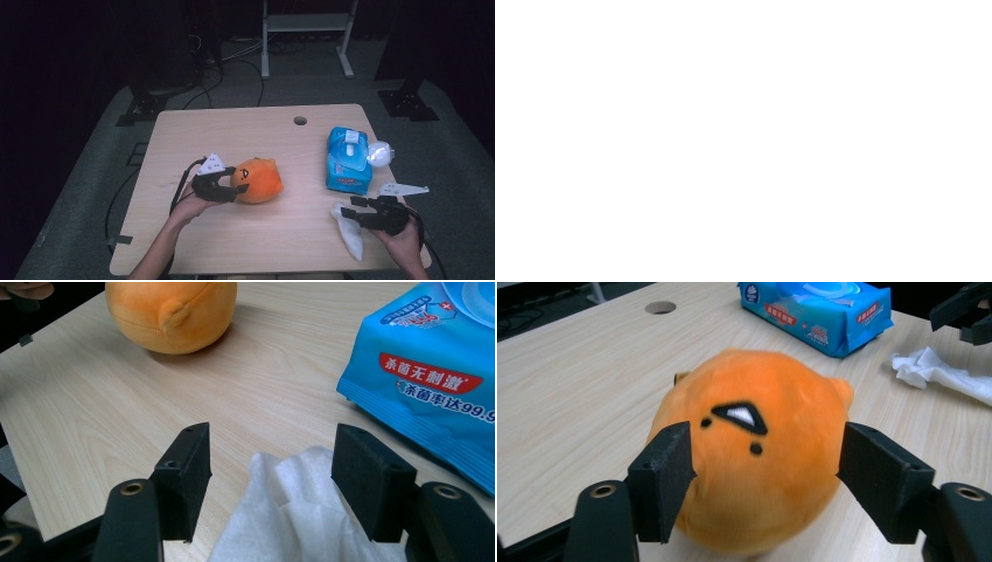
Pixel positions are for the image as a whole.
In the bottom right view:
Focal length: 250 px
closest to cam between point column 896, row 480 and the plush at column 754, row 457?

Point column 896, row 480 is nearer the lens.

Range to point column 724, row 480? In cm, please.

11.3 cm, roughly.

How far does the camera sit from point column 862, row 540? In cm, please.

Roughly 18.5 cm from the viewpoint.

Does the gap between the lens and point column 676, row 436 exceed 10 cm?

No.

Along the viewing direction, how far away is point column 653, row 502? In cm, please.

About 6.8 cm from the camera.

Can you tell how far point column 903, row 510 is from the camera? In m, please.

Approximately 0.071 m.

